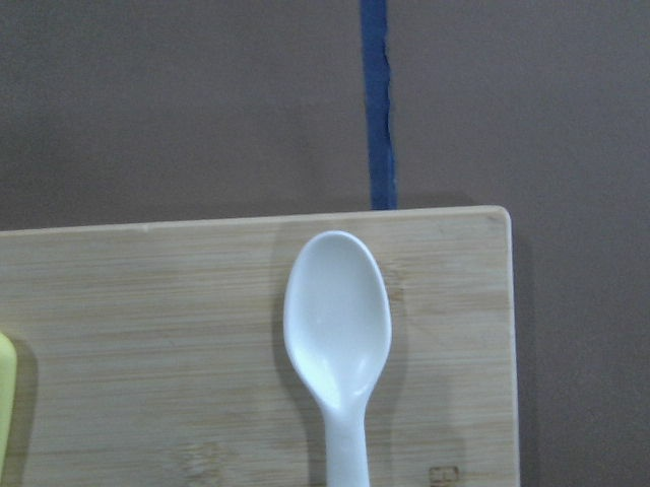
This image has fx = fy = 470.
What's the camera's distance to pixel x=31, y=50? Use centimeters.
16.6 cm
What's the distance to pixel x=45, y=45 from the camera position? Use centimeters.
16.6 cm
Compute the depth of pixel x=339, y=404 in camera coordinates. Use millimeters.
144 mm
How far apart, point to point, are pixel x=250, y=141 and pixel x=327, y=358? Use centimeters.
8.1 cm
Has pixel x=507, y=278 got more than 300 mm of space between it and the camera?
no
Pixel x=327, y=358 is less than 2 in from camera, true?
no
